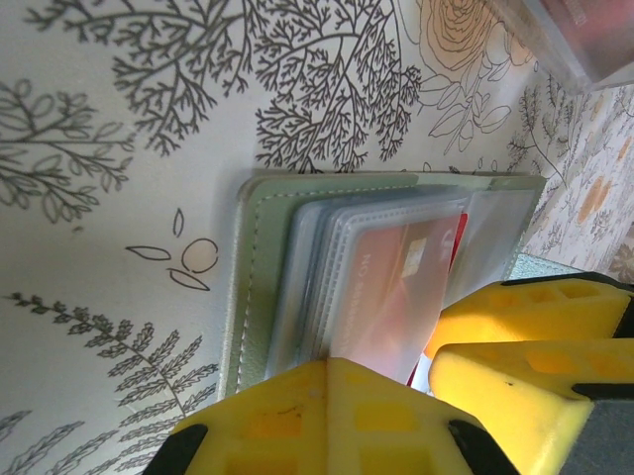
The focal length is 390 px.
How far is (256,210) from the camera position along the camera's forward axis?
0.074 m

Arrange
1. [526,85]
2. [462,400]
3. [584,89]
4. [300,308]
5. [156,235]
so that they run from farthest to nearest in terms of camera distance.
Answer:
[584,89] > [526,85] > [462,400] > [300,308] > [156,235]

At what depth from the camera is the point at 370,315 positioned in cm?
9.7

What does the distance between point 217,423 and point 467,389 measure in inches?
2.82

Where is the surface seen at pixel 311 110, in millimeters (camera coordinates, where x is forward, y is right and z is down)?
(76, -2, -25)

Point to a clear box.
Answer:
(584, 41)

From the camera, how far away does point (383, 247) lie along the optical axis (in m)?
0.090

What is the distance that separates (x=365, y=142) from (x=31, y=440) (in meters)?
0.086

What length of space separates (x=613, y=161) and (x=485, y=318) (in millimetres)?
253

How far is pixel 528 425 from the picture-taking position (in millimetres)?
92

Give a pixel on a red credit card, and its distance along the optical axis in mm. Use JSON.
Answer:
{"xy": [396, 287], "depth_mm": 102}

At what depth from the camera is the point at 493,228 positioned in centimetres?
15.5

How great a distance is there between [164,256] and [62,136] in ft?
0.081

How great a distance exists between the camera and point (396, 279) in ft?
0.330

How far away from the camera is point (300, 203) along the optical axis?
8.1 centimetres

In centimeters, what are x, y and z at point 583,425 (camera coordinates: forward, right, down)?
(8.6, 5.9, 4.2)

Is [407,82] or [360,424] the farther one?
[407,82]

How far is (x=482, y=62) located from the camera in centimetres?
11.2

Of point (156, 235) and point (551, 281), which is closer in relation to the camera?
point (156, 235)
